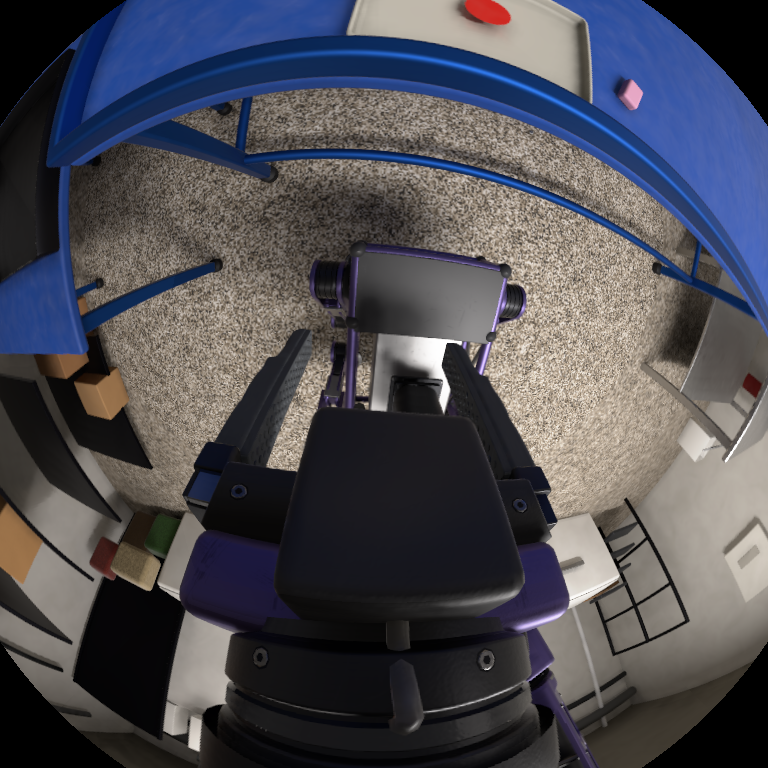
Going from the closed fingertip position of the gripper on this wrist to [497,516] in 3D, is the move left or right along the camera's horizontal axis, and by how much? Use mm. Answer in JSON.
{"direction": "right", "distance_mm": 19}

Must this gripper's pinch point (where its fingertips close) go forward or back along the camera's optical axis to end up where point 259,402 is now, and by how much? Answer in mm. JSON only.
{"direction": "back", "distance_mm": 70}

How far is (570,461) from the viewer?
1689 millimetres

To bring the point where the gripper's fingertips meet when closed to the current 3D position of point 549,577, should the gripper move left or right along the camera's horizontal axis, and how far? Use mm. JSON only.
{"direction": "right", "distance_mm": 38}

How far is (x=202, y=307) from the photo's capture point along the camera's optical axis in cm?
103.9

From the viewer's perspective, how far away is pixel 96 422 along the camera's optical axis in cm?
123.9

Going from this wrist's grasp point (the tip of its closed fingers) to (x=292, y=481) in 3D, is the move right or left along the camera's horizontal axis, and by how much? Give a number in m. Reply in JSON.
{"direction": "left", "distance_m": 0.018}

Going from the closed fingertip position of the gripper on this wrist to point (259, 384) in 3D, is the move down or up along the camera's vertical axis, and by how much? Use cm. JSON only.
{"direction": "down", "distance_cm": 2.2}

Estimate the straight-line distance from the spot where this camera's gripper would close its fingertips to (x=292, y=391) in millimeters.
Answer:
62

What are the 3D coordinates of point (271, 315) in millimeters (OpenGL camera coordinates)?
(-474, 289, -1087)

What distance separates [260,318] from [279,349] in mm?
164

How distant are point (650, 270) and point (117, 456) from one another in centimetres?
380.2

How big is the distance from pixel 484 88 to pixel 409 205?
84.2cm

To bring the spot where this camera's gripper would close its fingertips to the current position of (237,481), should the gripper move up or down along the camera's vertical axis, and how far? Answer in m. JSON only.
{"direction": "down", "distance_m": 0.045}

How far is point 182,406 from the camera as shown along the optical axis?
4.306ft

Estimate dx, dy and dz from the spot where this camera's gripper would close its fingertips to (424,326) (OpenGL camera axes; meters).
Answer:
(0.087, 0.097, -0.398)

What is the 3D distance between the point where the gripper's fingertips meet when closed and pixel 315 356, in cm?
107.6

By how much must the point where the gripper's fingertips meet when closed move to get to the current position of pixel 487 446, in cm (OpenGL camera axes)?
(4.1, -4.5, 7.1)

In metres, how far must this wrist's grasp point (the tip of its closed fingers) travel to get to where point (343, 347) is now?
0.73

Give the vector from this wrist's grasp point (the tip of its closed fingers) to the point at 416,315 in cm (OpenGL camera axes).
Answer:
(6.9, 11.7, -38.5)
